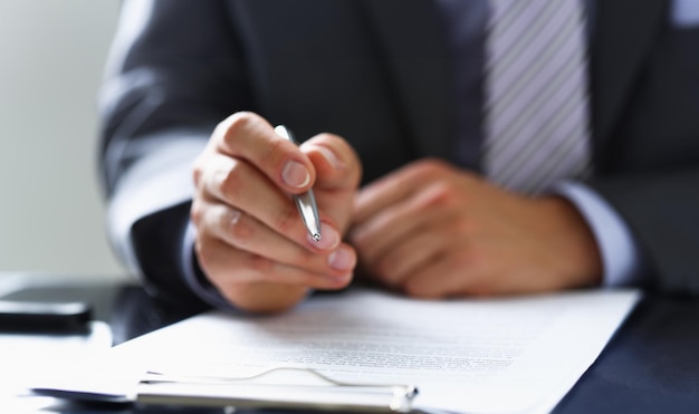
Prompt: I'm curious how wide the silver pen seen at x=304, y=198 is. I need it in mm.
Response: 10 mm

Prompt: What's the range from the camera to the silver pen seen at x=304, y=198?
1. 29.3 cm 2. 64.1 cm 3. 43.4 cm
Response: 2

